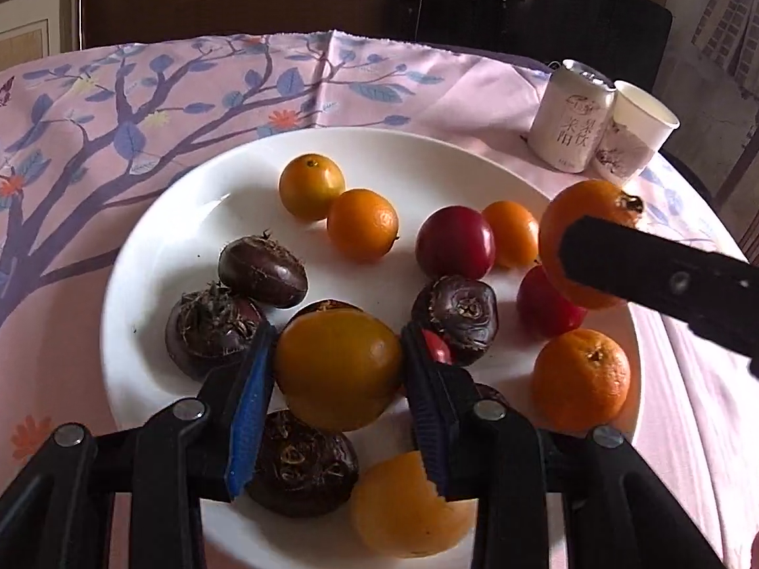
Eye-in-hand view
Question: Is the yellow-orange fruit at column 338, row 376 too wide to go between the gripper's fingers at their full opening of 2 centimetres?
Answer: yes

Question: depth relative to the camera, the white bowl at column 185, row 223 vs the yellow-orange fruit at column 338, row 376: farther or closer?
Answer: farther

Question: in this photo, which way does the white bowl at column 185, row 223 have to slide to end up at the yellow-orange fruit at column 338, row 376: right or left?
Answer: right

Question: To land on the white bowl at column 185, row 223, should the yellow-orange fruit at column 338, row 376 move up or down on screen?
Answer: up

